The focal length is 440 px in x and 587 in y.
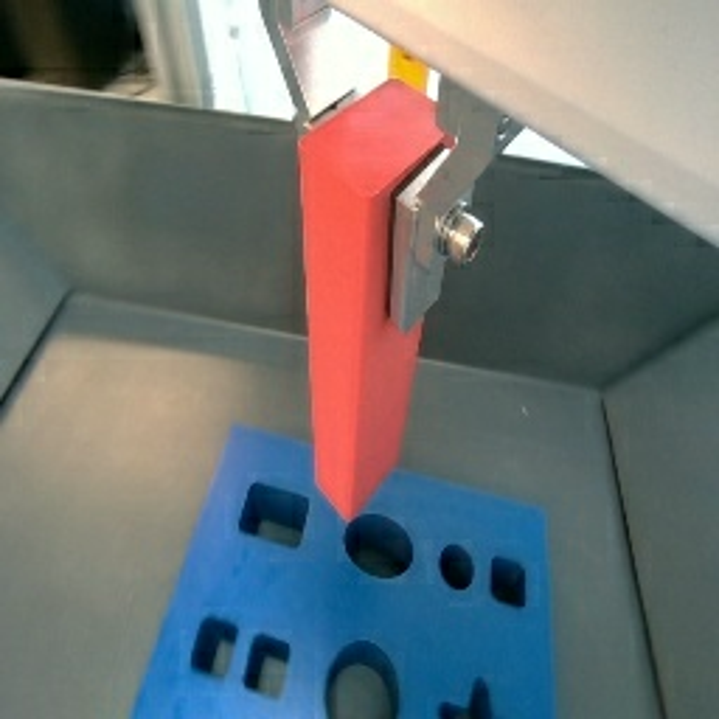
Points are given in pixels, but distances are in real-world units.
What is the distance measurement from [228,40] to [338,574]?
14.70 inches

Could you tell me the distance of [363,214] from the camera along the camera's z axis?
4.38 inches

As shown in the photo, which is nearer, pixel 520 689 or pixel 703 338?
pixel 520 689

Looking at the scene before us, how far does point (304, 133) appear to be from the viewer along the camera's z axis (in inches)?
4.67

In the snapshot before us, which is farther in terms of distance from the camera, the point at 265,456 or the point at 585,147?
the point at 265,456

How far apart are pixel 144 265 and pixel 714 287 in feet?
1.604

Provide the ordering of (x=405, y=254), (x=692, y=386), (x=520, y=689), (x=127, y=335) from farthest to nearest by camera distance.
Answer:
(x=127, y=335) → (x=692, y=386) → (x=520, y=689) → (x=405, y=254)

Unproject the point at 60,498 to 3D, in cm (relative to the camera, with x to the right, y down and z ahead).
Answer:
(-22.9, 8.2, 34.1)

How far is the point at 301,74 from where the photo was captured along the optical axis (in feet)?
0.376

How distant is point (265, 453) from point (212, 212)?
17.4 centimetres

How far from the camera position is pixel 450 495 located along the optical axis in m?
0.301

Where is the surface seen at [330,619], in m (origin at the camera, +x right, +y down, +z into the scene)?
(-0.013, 0.117, 0.261)

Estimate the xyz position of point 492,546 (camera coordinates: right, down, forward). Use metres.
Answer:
(0.092, 0.092, 0.285)

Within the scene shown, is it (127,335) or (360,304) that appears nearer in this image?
(360,304)

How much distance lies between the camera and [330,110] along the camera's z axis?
0.400 ft

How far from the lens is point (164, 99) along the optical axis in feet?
1.310

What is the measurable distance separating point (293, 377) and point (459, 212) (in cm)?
31.1

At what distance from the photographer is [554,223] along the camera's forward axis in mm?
342

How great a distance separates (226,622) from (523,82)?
10.40 inches

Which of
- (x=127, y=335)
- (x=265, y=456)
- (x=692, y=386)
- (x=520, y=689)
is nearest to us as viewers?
(x=520, y=689)

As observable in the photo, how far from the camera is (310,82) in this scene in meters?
0.117

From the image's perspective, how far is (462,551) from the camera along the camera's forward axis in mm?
287

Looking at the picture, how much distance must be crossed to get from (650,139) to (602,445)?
0.375m
